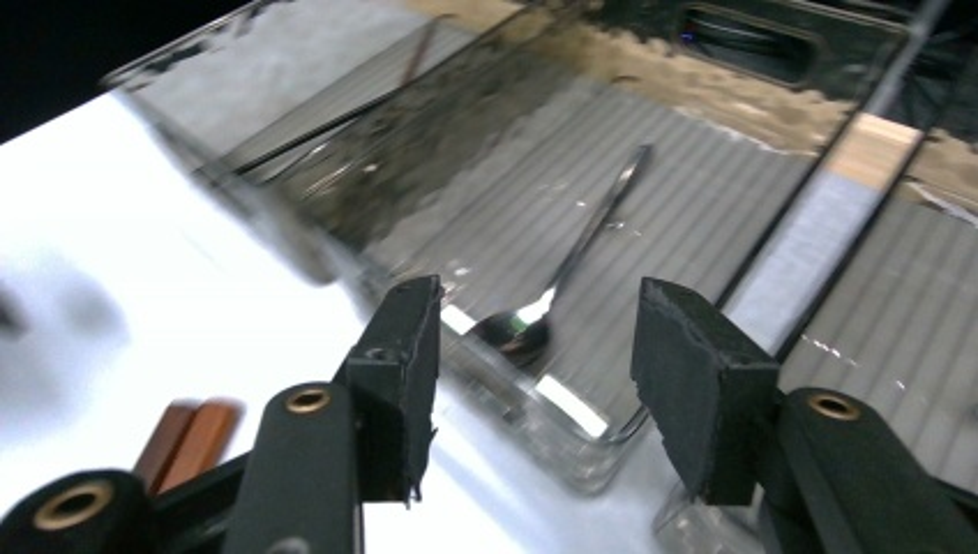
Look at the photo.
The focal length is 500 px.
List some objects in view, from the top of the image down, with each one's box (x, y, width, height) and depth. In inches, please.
clear plastic tray: [196, 2, 706, 490]; 12.3 in
clear plastic tray: [782, 55, 196, 439]; 9.0 in
metal spoon: [466, 145, 187, 224]; 9.1 in
brown wooden stick: [159, 399, 83, 95]; 8.6 in
brown wooden stick: [134, 402, 62, 94]; 8.5 in

